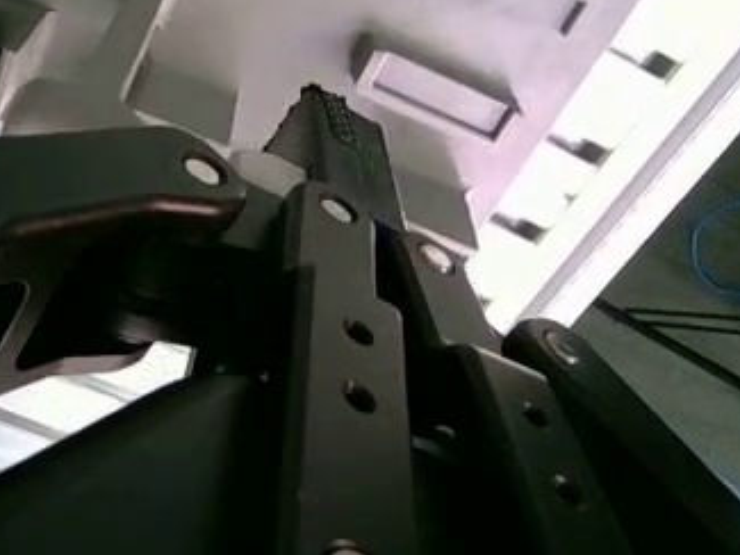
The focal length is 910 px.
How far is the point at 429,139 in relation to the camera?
32.9 centimetres

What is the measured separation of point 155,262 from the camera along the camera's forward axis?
110 mm

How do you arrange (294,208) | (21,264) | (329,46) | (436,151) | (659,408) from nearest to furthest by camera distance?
(21,264), (294,208), (329,46), (436,151), (659,408)

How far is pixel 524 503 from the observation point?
8.7 centimetres

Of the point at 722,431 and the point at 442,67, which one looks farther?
the point at 722,431

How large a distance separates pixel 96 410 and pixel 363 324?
1.126 ft

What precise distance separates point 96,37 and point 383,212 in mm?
201

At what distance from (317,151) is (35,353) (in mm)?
59

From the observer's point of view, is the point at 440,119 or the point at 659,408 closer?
the point at 440,119

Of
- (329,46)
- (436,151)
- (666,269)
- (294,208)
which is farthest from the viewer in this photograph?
(666,269)

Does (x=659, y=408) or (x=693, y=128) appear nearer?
(x=693, y=128)

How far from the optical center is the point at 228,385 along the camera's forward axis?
91 millimetres

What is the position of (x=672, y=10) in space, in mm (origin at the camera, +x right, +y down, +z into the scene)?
(102, -91, 314)

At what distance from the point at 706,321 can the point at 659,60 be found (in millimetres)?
1137

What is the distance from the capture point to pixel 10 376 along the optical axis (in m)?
0.10

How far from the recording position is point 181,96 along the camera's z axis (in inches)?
11.57

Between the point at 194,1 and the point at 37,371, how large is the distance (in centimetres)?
21.6

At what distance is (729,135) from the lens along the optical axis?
1.128 feet

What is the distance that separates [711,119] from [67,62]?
23.3 centimetres

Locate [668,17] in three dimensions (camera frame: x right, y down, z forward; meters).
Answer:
(0.101, -0.089, 0.315)

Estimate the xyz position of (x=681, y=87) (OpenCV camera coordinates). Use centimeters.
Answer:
(11.0, -6.8, 33.2)

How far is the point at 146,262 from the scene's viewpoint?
109 mm

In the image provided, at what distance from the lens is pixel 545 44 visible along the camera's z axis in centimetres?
31.1
